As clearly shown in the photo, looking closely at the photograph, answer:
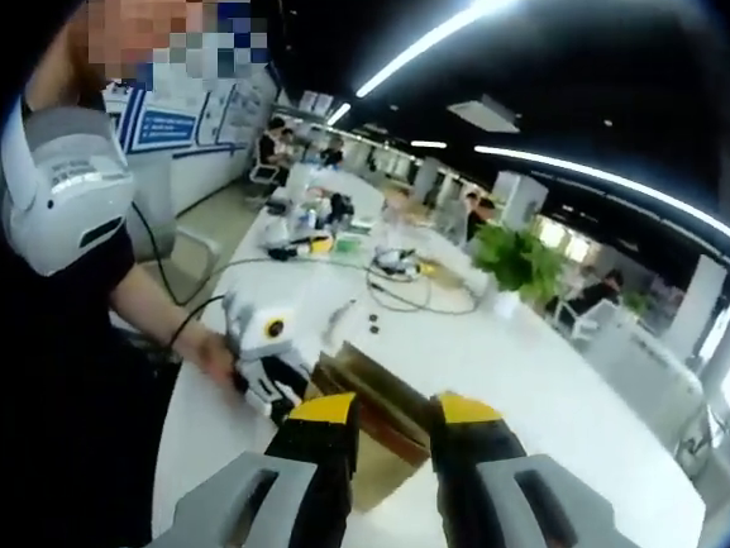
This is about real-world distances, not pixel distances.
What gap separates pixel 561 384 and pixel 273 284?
816 mm

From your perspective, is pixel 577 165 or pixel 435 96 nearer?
pixel 577 165

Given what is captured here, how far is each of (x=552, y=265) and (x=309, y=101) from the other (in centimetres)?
596.8

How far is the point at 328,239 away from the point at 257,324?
0.564 m

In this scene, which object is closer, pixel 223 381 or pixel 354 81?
pixel 223 381

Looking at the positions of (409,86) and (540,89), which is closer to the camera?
(540,89)

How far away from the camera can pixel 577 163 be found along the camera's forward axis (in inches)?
116.89

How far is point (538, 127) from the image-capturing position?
9.311ft

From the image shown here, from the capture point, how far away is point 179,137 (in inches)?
78.13

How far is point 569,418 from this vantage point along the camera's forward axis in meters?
0.431

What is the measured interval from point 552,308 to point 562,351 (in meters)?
1.983

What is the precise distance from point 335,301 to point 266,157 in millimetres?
3480

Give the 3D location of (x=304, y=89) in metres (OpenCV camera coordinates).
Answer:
(-1.458, -4.099, 4.859)

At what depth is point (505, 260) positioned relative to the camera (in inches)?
30.18

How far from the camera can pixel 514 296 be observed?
33.02 inches

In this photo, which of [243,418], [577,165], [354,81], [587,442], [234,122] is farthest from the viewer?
[354,81]

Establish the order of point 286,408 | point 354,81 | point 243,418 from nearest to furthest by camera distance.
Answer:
point 286,408 → point 243,418 → point 354,81

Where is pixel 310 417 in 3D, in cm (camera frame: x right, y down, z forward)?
(-2.1, 5.3, 8.9)

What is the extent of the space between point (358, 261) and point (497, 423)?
83.5cm

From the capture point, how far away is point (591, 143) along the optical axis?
2283mm

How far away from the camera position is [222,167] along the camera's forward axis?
12.151 ft

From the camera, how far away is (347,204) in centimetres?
105.6

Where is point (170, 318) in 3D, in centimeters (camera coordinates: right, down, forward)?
(-29.7, 6.5, 32.4)
